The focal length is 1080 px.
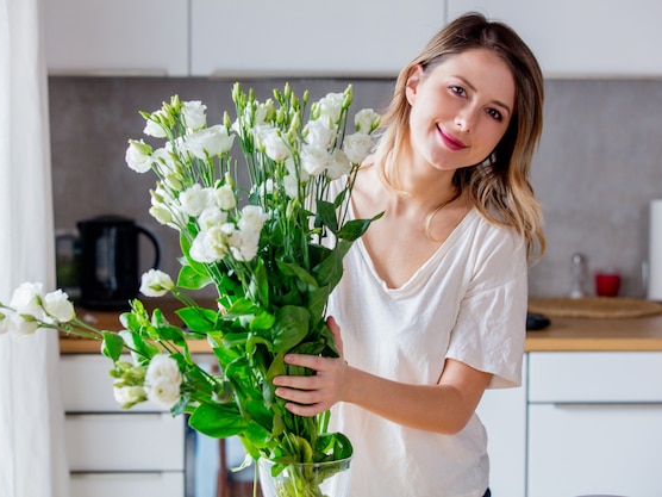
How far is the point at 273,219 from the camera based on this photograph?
1.12 meters

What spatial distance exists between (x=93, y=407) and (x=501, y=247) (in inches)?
54.5

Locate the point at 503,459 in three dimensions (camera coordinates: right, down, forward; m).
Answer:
(0.42, 0.52, 2.63)

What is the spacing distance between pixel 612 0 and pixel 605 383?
1004 mm

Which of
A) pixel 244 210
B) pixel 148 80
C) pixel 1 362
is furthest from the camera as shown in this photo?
pixel 148 80

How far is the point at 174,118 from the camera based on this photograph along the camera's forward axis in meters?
1.13

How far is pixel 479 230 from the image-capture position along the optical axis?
1620 mm

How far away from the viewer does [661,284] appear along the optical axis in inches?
123

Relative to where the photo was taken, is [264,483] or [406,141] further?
[406,141]

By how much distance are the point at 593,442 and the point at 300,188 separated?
1.78 m

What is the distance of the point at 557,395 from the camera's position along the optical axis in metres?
2.62

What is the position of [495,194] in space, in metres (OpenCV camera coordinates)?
(0.25, -0.08, 1.66)

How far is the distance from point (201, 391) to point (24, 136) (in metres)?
1.43

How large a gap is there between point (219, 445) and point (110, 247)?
633 mm

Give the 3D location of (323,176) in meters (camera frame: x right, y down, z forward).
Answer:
(-0.01, -0.08, 1.18)

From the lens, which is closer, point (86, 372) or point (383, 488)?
point (383, 488)

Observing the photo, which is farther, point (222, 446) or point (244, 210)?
point (222, 446)

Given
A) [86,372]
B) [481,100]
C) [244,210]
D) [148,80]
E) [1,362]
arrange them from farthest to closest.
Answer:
[148,80], [86,372], [1,362], [481,100], [244,210]

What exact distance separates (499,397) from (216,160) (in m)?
1.14

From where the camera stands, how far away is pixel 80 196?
3.21 m

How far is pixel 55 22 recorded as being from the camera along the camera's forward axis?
2.81 metres

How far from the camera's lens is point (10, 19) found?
7.50 feet

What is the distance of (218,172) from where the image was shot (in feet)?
11.0
